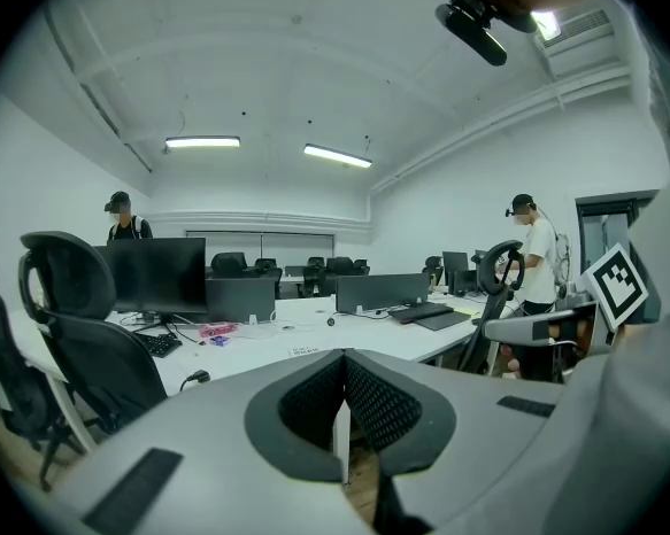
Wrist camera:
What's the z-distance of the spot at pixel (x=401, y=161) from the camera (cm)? 322.2 centimetres.
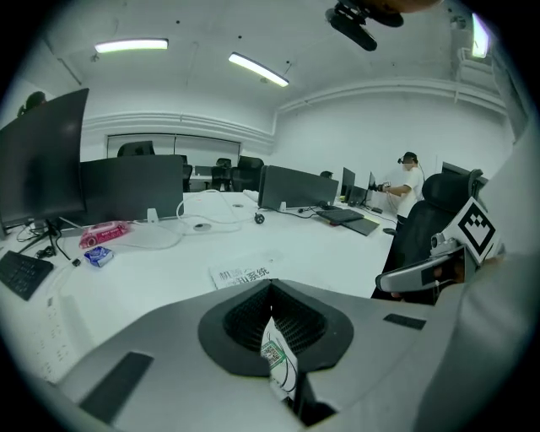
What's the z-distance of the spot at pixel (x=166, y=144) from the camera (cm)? 240.4 centimetres.
